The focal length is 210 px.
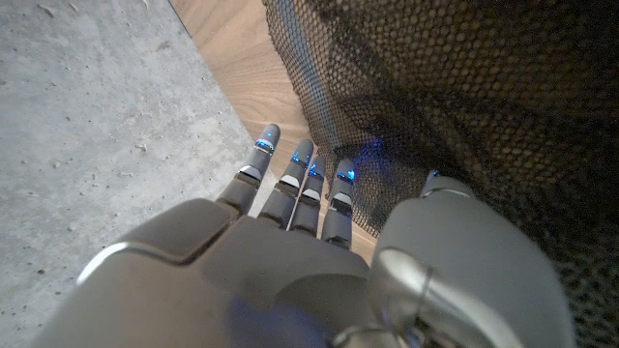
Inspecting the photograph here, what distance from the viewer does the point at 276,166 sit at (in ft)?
1.26

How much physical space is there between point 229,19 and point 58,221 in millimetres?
298

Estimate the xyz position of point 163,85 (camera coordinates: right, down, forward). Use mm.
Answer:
(-201, -120, 289)

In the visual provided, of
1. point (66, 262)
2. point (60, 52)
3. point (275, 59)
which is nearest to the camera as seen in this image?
point (275, 59)

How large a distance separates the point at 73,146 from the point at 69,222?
0.288ft

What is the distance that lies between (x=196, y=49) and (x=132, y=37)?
70mm

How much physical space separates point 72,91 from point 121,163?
0.278ft

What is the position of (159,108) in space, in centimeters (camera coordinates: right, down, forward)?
(-21.0, -9.2, 29.2)

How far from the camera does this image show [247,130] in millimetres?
369

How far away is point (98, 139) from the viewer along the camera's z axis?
26.2 centimetres

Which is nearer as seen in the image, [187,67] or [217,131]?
[187,67]

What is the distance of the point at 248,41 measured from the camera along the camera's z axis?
0.674 ft

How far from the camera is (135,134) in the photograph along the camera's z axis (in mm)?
283

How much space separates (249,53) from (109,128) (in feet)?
0.66

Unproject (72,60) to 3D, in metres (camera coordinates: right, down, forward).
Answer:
(-0.264, -0.122, 0.235)

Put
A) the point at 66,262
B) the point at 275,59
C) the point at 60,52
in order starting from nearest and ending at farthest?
the point at 275,59, the point at 60,52, the point at 66,262

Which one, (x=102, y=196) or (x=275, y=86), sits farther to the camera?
(x=102, y=196)

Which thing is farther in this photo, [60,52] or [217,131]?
[217,131]

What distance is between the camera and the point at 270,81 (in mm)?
224

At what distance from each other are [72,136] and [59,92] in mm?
44

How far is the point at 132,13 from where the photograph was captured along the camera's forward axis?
0.835ft

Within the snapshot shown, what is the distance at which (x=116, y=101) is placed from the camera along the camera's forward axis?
0.868 feet

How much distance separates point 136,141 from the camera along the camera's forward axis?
0.29 metres
